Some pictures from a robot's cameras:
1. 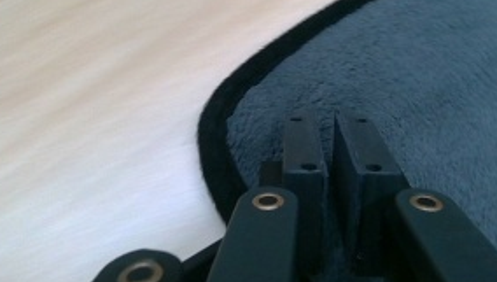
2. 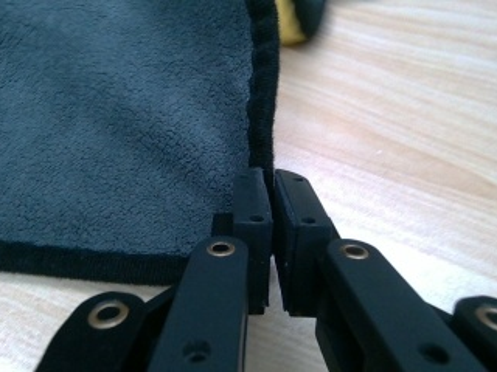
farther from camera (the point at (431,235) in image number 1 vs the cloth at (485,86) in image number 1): The cloth at (485,86) in image number 1.
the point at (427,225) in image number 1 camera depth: 6.1 cm.
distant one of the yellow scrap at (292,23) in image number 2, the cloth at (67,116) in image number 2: The yellow scrap.
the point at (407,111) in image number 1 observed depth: 10.5 cm.
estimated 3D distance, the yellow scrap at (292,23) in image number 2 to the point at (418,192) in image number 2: 10.3 cm.
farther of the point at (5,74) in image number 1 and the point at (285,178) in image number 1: The point at (5,74) in image number 1.
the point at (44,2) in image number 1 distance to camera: 15.2 cm.
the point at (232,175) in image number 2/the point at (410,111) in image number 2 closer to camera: The point at (232,175) in image number 2.
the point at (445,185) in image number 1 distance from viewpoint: 9.4 cm.
